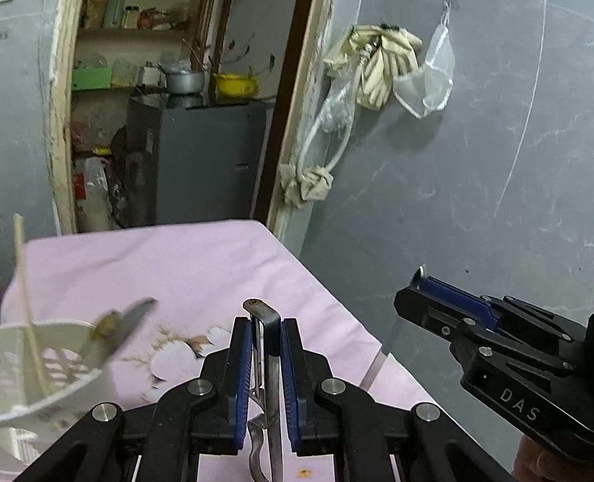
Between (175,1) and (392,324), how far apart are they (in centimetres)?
215.6

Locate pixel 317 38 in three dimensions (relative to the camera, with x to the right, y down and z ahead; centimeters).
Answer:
(8.0, -62.5, 81.2)

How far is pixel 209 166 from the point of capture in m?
1.221

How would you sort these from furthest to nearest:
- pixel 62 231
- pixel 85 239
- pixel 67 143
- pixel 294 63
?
pixel 294 63, pixel 62 231, pixel 67 143, pixel 85 239

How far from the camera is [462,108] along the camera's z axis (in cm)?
64.5

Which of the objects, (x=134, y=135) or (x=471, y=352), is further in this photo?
(x=134, y=135)

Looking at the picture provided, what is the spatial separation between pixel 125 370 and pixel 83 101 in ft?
6.134

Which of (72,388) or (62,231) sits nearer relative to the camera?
(72,388)

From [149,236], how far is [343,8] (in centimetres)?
89.1

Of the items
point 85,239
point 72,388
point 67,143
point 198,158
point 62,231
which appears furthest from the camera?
point 198,158

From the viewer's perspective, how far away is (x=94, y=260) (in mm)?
386

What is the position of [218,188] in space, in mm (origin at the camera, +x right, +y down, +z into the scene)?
(-339, -229, 1310)

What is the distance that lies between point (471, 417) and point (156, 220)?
1.344 meters

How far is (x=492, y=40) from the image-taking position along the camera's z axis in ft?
1.716

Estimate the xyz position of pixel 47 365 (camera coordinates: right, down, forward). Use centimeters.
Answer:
(-19.0, 9.7, 16.7)

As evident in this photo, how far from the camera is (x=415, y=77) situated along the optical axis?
0.648 m

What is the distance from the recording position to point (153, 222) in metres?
1.207

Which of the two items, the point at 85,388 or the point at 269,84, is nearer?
the point at 85,388

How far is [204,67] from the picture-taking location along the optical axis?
168.1 cm

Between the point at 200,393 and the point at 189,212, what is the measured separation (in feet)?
4.223

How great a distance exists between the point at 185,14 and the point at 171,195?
135.1 centimetres

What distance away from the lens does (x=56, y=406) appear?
119 millimetres

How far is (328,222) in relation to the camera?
3.571 ft
